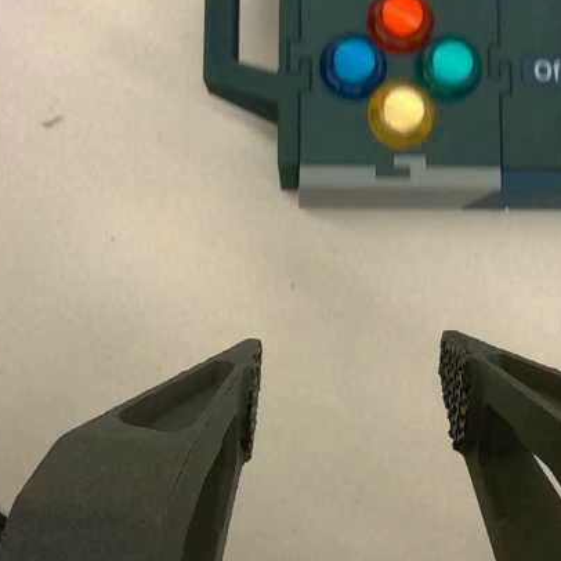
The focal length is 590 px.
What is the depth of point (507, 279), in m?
0.37
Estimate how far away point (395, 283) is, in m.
0.37
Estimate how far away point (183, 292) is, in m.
0.36
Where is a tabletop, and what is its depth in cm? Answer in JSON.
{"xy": [152, 268], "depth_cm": 36.4}
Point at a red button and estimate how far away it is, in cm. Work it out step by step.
Location: (404, 15)
Edge pixels: (368, 22), (433, 22)
Size in pixels = 433 - 368 = 65 px
Actual size ≈ 3.2 cm
Depth = focal length * actual size / size in pixels = 590 * 3.2 / 65 = 29.0 cm
